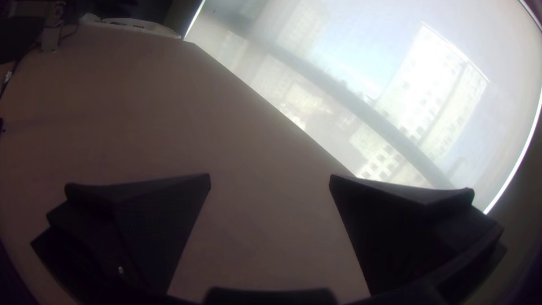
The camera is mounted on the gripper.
Estimate depth: the point at column 266, row 242. Answer in centimetres. 20.5 cm
Estimate depth: the point at column 190, row 99. Answer in centimetres. 39.0 cm
Estimate depth: the point at column 356, row 134. Answer in centimetres. 62.7 cm
Estimate depth: the point at column 139, row 42. Answer in centimetres. 50.6 cm
Estimate depth: the point at column 260, row 155. Answer in centimetres. 36.1 cm
